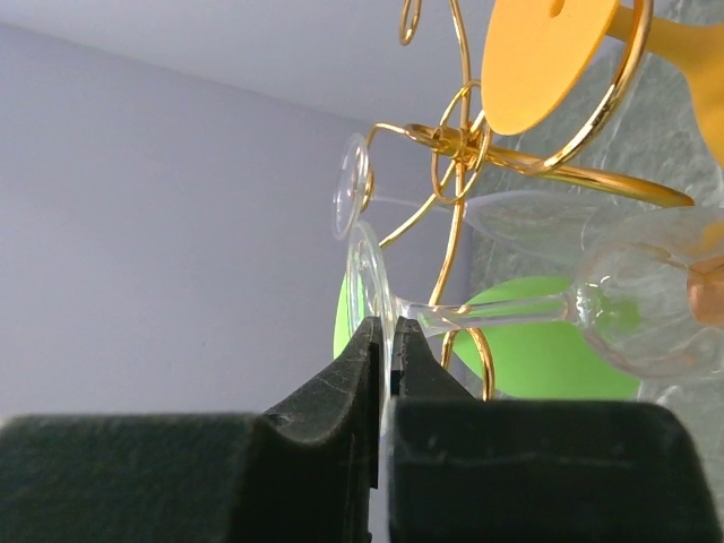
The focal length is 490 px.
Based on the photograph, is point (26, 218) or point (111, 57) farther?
point (111, 57)

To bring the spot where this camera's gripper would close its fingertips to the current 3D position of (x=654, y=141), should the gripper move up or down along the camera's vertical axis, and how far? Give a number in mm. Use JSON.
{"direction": "up", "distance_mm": 159}

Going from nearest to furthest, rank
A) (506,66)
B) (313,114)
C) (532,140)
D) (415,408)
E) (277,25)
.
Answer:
(415,408) → (506,66) → (277,25) → (532,140) → (313,114)

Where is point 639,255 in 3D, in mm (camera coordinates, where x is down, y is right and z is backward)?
(-6, 101, -168)

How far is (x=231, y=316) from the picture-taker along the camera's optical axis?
75.3 cm

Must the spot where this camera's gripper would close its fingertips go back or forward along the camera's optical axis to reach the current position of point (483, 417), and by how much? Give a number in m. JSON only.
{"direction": "back", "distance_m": 0.116}

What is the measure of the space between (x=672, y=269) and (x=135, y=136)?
0.776 m

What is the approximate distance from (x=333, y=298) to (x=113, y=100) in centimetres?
44.1

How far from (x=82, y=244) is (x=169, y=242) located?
0.109 meters

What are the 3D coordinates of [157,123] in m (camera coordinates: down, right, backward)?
(-0.225, -0.308, -0.780)

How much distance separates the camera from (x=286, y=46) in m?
0.718

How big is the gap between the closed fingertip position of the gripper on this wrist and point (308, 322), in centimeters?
64.3

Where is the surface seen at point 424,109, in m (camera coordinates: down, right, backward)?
(-0.273, 0.107, -0.818)

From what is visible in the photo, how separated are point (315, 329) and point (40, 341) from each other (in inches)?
14.15

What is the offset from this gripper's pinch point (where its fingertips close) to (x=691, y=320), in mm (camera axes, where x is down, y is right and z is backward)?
(0, 108, -14)

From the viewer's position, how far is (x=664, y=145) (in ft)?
1.598

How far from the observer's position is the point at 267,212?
801 millimetres

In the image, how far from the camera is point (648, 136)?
51.0cm

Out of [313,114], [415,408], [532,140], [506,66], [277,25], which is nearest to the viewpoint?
[415,408]

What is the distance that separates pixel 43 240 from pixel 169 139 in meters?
0.222

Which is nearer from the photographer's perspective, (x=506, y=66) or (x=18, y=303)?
(x=506, y=66)

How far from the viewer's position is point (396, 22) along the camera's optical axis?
64.0 centimetres

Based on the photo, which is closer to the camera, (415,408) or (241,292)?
(415,408)

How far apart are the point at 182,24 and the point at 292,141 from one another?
227 mm

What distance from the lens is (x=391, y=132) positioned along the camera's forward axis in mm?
905

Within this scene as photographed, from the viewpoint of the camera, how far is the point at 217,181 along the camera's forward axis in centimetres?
78.9

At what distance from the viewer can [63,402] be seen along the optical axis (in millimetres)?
676
